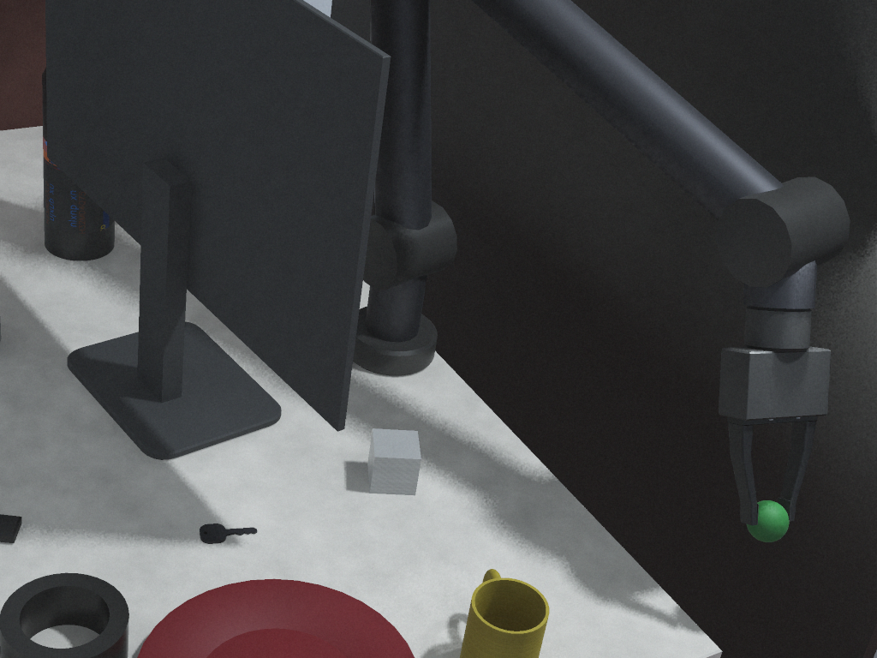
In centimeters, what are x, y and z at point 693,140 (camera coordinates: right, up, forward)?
(23.9, 17.6, 135.5)

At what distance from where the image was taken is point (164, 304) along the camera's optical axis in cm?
152.6

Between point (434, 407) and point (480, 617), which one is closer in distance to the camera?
point (480, 617)

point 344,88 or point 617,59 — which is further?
point 617,59

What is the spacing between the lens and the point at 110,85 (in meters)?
1.555

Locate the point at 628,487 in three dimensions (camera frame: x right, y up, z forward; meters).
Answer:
(0.244, -0.205, 1.862)

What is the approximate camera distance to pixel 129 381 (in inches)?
63.68

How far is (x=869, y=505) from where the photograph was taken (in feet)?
4.936

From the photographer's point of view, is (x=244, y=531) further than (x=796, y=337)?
Yes

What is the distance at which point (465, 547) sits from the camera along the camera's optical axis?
147.5cm

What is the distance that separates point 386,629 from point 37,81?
1.116m

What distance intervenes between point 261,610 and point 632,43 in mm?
792

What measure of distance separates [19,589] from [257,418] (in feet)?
1.257

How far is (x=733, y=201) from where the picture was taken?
52.70 inches

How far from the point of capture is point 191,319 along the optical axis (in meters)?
1.757

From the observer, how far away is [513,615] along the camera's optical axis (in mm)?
1346

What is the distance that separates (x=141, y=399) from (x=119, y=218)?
20.6 cm
